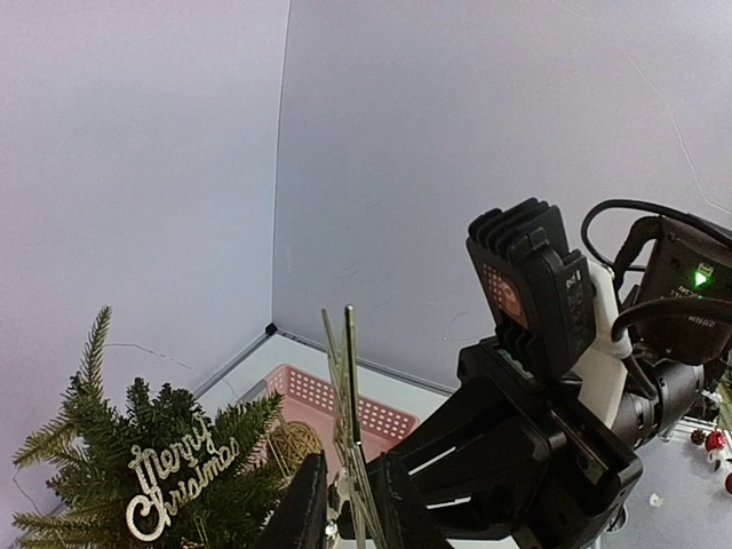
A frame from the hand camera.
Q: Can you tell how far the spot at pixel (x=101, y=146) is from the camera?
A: 43.9 centimetres.
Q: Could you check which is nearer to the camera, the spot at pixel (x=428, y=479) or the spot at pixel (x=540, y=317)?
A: I'd say the spot at pixel (x=540, y=317).
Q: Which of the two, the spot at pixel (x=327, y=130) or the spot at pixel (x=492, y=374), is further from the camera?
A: My answer is the spot at pixel (x=327, y=130).
